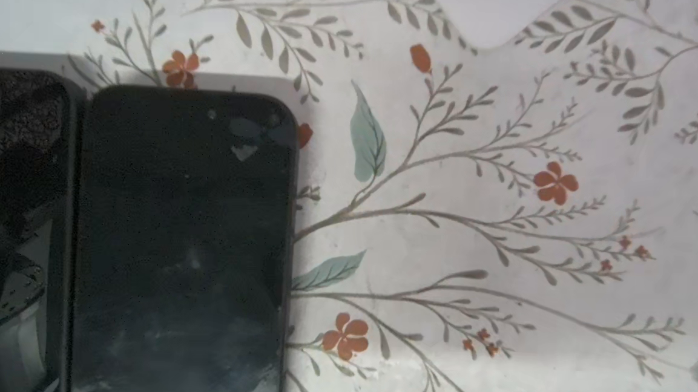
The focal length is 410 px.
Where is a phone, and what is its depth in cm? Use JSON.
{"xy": [186, 158], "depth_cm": 13.4}
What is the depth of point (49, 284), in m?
0.135
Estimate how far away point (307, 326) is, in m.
0.145
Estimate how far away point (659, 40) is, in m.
0.146
